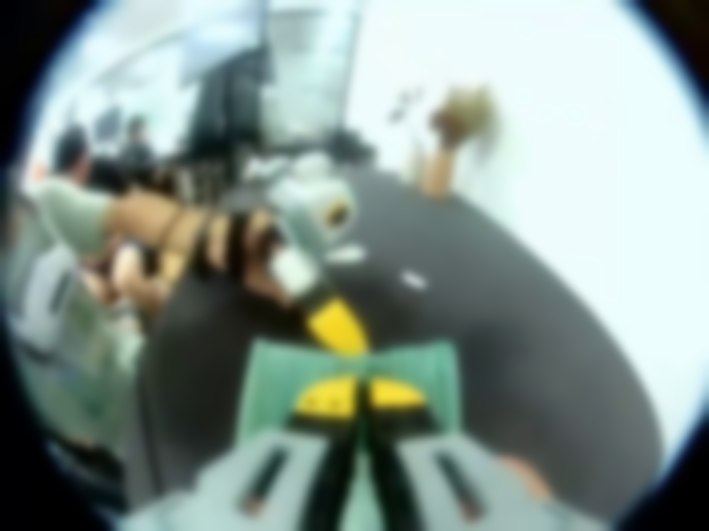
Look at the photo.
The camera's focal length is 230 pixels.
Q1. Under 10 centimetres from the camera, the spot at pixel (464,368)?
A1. No.

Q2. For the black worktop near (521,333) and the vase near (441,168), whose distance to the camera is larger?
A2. The vase.

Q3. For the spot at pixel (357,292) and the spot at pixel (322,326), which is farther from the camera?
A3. The spot at pixel (357,292).

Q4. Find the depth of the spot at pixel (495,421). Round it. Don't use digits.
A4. Fifteen centimetres.

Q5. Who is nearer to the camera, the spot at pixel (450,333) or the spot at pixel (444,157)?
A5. The spot at pixel (450,333).

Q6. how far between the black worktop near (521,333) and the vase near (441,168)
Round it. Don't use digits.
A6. Forty-eight centimetres.

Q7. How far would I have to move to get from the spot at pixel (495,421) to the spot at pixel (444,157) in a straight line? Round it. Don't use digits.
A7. Fifty-nine centimetres.

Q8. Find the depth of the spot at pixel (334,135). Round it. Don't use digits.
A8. One hundred twenty-five centimetres.

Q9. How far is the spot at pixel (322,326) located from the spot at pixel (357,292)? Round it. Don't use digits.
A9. Fourteen centimetres.

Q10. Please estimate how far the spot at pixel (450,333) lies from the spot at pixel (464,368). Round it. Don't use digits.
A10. Five centimetres.

